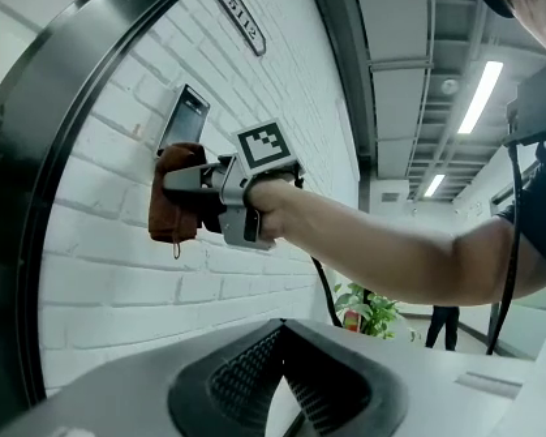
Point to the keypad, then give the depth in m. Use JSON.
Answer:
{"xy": [184, 118], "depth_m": 0.321}

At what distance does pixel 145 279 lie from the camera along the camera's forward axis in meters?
0.291

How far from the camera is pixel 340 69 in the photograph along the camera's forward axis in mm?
2044

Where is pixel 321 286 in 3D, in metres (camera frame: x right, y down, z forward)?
(0.343, 0.486, 1.334)

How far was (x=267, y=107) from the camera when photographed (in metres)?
0.622

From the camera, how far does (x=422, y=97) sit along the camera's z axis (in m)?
1.713

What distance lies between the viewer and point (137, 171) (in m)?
0.278

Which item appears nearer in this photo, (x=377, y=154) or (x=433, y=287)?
(x=433, y=287)

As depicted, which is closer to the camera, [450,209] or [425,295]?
[425,295]

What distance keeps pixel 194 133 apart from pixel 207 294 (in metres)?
0.337

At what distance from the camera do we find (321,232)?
22.5 centimetres

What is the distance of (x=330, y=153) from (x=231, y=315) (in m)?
1.376

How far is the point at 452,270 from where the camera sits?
183mm

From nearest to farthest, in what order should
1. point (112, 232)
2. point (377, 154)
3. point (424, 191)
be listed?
1. point (112, 232)
2. point (377, 154)
3. point (424, 191)

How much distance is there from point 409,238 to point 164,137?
0.384 metres

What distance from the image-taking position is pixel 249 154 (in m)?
0.225

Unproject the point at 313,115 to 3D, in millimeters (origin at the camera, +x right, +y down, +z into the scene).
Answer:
(232, -610, 1075)

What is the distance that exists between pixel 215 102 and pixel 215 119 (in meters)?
0.043

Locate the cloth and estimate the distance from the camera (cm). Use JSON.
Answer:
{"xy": [172, 196], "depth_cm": 26.6}
